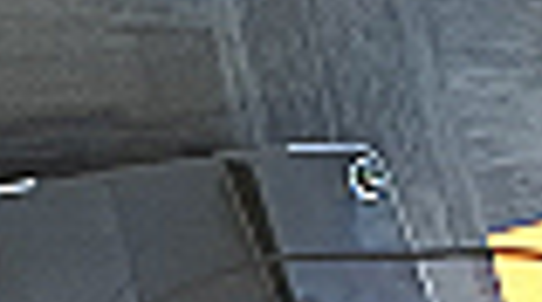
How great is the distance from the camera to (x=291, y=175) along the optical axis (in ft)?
2.616

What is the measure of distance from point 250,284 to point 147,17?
0.533 metres

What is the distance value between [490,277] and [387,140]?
390 millimetres

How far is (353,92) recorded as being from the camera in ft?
4.258

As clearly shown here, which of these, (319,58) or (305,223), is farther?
(319,58)

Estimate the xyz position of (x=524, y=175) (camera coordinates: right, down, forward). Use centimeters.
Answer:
(63.6, 6.0, 159.0)

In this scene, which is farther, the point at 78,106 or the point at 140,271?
the point at 78,106

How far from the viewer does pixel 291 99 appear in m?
1.190

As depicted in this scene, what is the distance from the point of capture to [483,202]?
146.5cm

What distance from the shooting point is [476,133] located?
151.5 cm

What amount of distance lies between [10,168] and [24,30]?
0.213 meters

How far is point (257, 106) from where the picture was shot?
113.9 centimetres

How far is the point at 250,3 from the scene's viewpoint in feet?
3.889

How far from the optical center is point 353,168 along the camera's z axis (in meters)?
0.855

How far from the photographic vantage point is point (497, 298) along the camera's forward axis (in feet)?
4.567

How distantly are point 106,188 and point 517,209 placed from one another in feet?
3.900

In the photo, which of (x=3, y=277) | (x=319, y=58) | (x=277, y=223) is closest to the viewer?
(x=3, y=277)

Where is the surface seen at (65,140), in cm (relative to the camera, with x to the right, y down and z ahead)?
(-30.9, -1.5, 90.3)

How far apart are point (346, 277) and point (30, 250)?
390 millimetres

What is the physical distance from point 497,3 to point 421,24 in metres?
0.362

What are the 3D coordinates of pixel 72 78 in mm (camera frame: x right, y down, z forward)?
(-308, -111, 932)

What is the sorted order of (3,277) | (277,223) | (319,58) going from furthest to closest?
(319,58), (277,223), (3,277)
